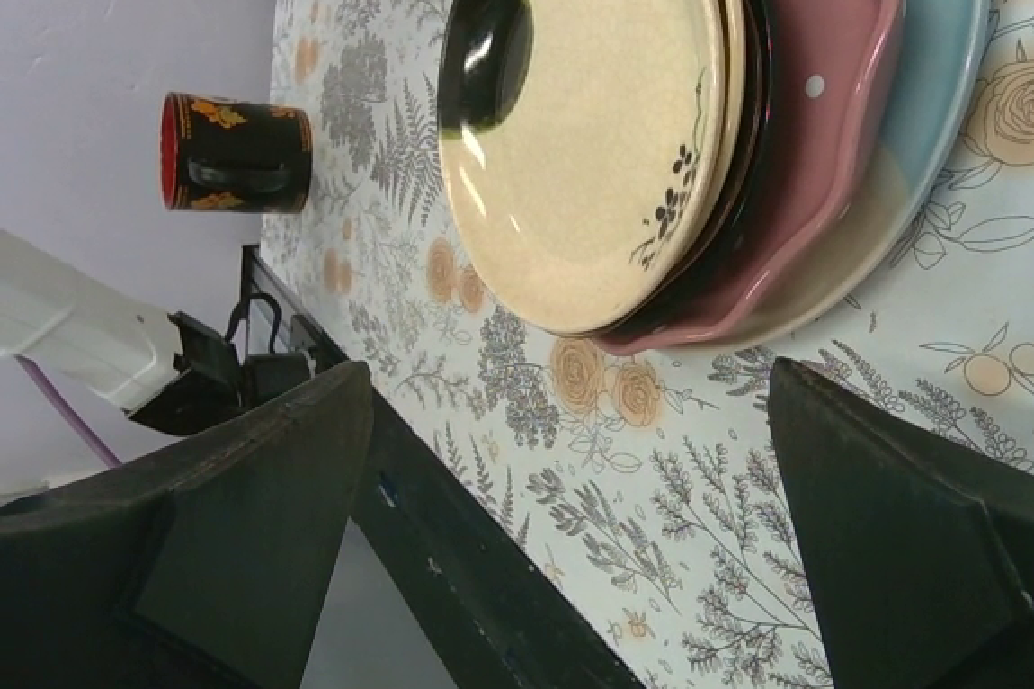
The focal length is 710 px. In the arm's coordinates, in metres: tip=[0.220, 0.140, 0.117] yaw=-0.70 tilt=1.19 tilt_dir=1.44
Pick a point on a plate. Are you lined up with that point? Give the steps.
Plate: pixel (581, 101)
Where the gripper would land, going straight down: (854, 354)
Error right in the picture: about -0.072 m
Error up in the picture: about 0.086 m
Picture right, in the arm's axes = (cos(yaw), sin(yaw)) = (cos(-0.70), sin(-0.70)) = (0.765, -0.644)
Picture up, in the arm's axes = (-sin(yaw), cos(yaw)) = (0.644, 0.765)
Move = error right * picture right + error up * picture up = -0.072 * (0.765, -0.644) + 0.086 * (0.644, 0.765) = (0.000, 0.112) m
Goal = tip + move = (0.220, 0.140) + (0.000, 0.112) = (0.220, 0.252) m
Distance to move = sqrt(0.000^2 + 0.112^2) = 0.112 m
Lined up (within 0.02 m)? 0.112 >= 0.02, so no
